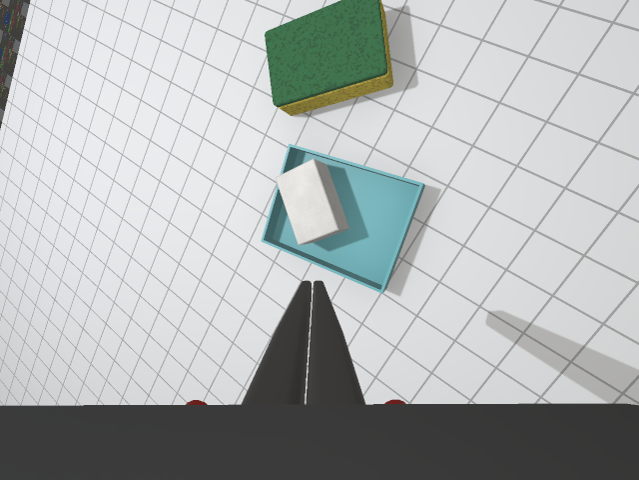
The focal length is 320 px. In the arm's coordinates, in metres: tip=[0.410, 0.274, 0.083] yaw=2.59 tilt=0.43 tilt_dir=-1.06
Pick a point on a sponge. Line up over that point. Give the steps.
Sponge: at (329, 56)
Spot straight below the gripper: (372, 258)
Gap right in the image ≈ -0.027 m
Gap up in the image ≈ 0.157 m
Image right, in the arm's axes = (cos(yaw), sin(yaw)) = (cos(2.59), sin(2.59)) = (-0.852, 0.524)
Image up, in the arm's axes = (-sin(yaw), cos(yaw)) = (-0.524, -0.852)
Move = gap right × image right + gap up × image up = -0.027 × (-0.852, 0.524) + 0.157 × (-0.524, -0.852) = (-0.059, -0.148) m
New position = tip + move = (0.410, 0.274) + (-0.059, -0.148) = (0.351, 0.126) m
Length of the move = √((-0.059)² + (-0.148)²) = 0.159 m
Lined up already (within 0.02 m)? 0.159 ≥ 0.02, so no
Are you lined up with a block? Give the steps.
Block: at (312, 202)
Spot straight below the gripper: (372, 258)
Gap right in the image ≈ -0.042 m
Gap up in the image ≈ 0.047 m
Image right, in the arm's axes = (cos(yaw), sin(yaw)) = (cos(2.59), sin(2.59)) = (-0.852, 0.524)
Image up, in the arm's axes = (-sin(yaw), cos(yaw)) = (-0.524, -0.852)
Move = gap right × image right + gap up × image up = -0.042 × (-0.852, 0.524) + 0.047 × (-0.524, -0.852) = (0.011, -0.062) m
New position = tip + move = (0.410, 0.274) + (0.011, -0.062) = (0.421, 0.212) m
Length of the move = √(0.011² + (-0.062)²) = 0.063 m
Lined up (within 0.02 m)? 0.063 ≥ 0.02, so no
